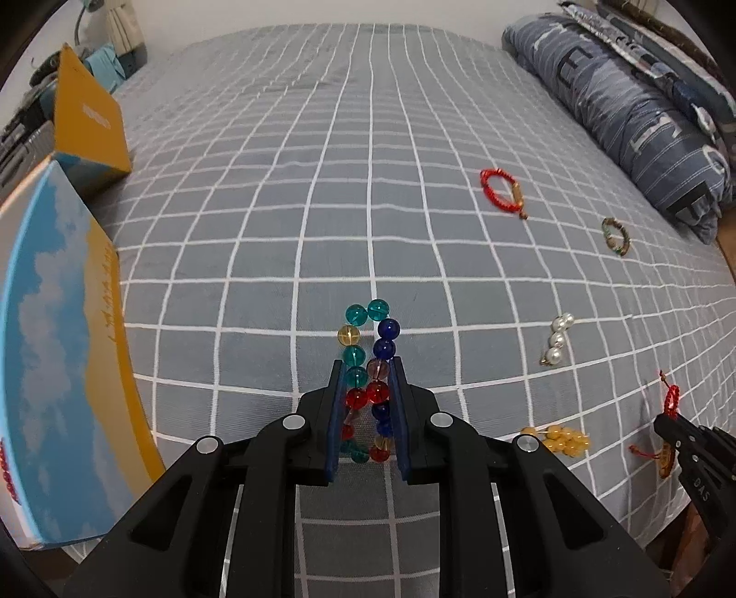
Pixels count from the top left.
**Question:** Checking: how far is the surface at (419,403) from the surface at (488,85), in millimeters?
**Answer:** Around 760 mm.

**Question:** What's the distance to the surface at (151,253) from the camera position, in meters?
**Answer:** The surface at (151,253) sits about 0.187 m away.

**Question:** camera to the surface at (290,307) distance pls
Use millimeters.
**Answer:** Roughly 174 mm.

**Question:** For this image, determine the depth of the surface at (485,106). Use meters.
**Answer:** That's 0.417 m.

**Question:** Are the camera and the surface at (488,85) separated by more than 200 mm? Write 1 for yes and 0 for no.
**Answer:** 1

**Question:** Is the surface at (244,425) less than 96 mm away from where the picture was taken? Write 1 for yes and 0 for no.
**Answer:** 0

